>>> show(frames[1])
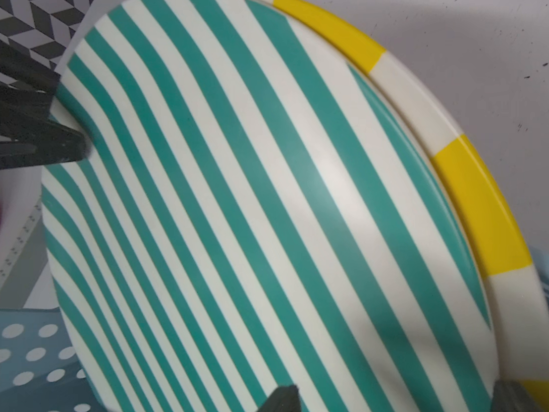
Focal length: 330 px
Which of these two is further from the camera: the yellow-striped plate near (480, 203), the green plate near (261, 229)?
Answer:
the green plate
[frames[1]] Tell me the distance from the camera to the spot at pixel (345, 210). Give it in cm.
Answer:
Approximately 10.1 centimetres.
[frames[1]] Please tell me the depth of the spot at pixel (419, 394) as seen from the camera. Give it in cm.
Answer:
9.7 centimetres or so.
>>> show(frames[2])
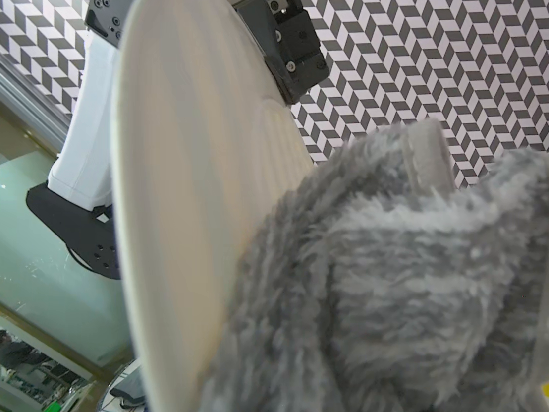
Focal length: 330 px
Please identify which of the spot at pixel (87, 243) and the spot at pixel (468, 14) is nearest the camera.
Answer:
The spot at pixel (87, 243) is the nearer one.
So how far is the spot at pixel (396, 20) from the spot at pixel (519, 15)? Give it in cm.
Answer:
Roughly 21.9 centimetres.
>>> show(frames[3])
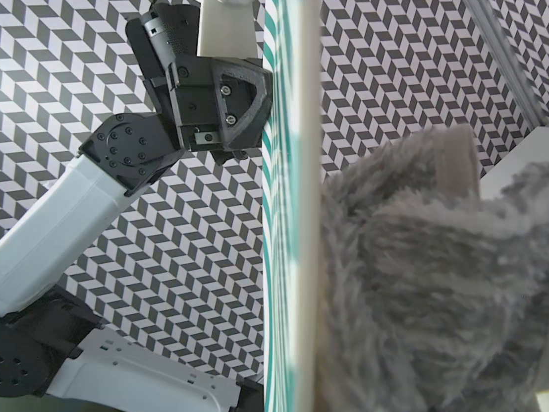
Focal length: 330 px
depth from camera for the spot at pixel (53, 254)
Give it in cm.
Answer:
It's roughly 38.5 centimetres from the lens.
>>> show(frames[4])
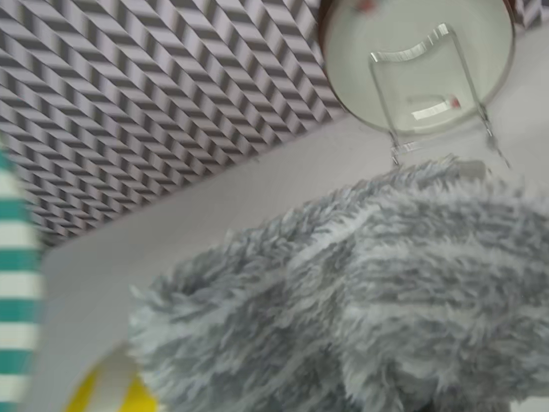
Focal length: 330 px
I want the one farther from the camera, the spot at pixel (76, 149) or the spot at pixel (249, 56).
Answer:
I think the spot at pixel (76, 149).
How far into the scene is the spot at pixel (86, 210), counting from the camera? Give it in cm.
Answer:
I'd say 71.2 centimetres.
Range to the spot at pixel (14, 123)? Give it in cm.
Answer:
Its depth is about 59.6 centimetres.
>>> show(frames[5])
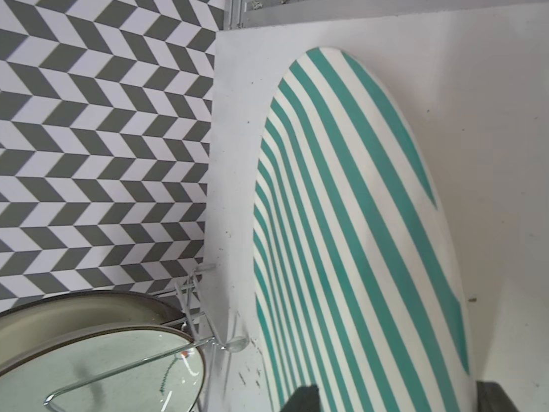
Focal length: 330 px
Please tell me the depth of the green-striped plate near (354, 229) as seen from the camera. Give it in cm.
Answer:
Somewhere near 16.0 centimetres.
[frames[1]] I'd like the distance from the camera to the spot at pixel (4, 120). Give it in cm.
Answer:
The camera is 17.4 centimetres from the spot at pixel (4, 120).
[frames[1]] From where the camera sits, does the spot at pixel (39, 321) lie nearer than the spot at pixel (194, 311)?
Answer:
Nope.
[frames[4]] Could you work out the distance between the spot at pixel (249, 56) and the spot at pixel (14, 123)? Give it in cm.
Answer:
Looks like 36.6 centimetres.
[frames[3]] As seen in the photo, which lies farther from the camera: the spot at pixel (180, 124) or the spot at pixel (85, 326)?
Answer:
The spot at pixel (85, 326) is the more distant one.
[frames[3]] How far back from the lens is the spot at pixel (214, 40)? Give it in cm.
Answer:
Somewhere near 27.5 centimetres.
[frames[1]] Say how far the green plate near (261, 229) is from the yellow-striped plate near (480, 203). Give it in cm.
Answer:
7.5 centimetres or so.
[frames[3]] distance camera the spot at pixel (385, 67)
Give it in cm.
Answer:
The spot at pixel (385, 67) sits about 64.5 centimetres away.
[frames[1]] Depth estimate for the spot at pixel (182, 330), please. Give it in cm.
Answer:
It's roughly 17.1 centimetres from the lens.
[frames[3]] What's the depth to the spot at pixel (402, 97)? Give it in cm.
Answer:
It's 66.0 centimetres away.
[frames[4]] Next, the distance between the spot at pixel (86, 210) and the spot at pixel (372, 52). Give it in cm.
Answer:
It comes to 60.5 centimetres.
